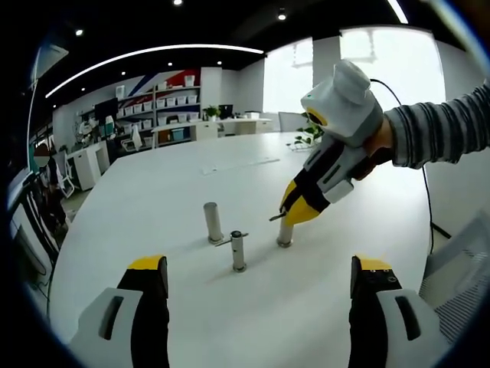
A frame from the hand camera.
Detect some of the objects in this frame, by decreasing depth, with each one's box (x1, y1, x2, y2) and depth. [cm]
- white storage bin: [178, 113, 187, 123], 447.3 cm
- white storage bin: [188, 95, 198, 104], 438.0 cm
- white storage bin: [177, 96, 187, 105], 419.9 cm
- white storage bin: [158, 117, 167, 127], 419.2 cm
- white storage bin: [185, 75, 195, 87], 408.5 cm
- white storage bin: [166, 97, 176, 107], 404.7 cm
- white storage bin: [143, 101, 152, 111], 377.2 cm
- green potted plant: [203, 105, 220, 121], 305.3 cm
- white desk: [152, 118, 273, 149], 265.9 cm
- silver metal cylinder: [204, 202, 224, 245], 23.0 cm
- silver metal cylinder: [276, 216, 293, 248], 22.6 cm
- silver metal cylinder: [230, 231, 247, 273], 18.6 cm

